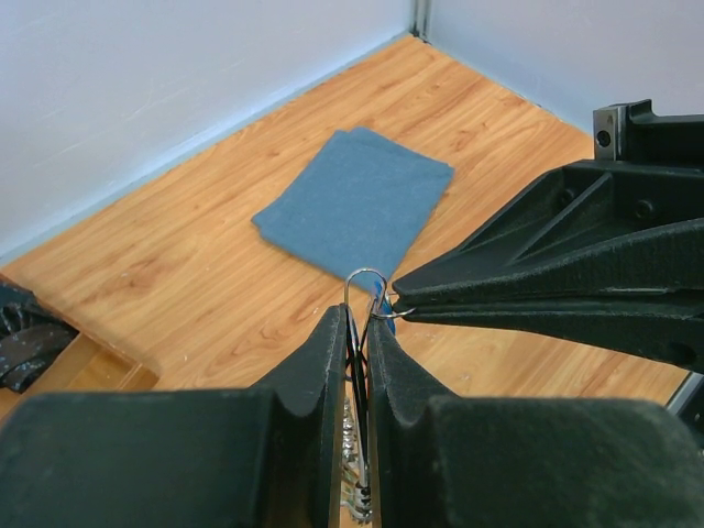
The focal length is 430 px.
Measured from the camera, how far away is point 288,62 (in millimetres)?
743

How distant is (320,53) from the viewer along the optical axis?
30.64 inches

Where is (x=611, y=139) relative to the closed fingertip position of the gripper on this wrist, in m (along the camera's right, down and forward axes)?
(0.090, -0.064, 0.001)

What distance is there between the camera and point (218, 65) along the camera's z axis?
0.659m

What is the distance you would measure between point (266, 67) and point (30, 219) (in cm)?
42.9

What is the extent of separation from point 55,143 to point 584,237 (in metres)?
0.665

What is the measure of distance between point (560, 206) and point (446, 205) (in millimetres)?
471

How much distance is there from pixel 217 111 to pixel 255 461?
76.5 centimetres

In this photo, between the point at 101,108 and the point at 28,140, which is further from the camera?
the point at 101,108

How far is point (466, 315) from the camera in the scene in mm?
135

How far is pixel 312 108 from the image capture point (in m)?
0.746

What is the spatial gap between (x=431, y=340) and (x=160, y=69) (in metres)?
0.529

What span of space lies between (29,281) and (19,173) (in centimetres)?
14.4

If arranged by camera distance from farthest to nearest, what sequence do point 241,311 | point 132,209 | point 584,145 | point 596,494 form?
point 584,145, point 132,209, point 241,311, point 596,494

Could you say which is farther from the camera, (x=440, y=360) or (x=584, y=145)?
(x=584, y=145)

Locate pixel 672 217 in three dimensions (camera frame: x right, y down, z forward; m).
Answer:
(0.093, -0.015, 0.125)

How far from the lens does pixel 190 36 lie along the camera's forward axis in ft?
1.980

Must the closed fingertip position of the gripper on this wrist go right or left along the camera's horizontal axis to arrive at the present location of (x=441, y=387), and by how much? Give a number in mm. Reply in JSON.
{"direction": "right", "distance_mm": 17}

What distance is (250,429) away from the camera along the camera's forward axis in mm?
32

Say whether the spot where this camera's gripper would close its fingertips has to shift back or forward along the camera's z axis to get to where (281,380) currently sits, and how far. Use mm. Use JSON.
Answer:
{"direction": "back", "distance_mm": 65}

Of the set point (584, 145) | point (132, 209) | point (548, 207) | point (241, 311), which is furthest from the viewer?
point (584, 145)

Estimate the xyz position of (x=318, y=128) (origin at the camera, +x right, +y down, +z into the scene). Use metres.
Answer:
(-0.068, -0.234, 0.719)

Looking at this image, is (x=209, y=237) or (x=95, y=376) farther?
(x=209, y=237)

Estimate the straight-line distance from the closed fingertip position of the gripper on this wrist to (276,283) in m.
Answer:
0.428

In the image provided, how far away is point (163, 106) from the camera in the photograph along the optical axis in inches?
25.21

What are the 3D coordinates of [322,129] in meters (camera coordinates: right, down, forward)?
(-0.060, -0.232, 0.717)

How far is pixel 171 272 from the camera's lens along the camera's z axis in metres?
0.577
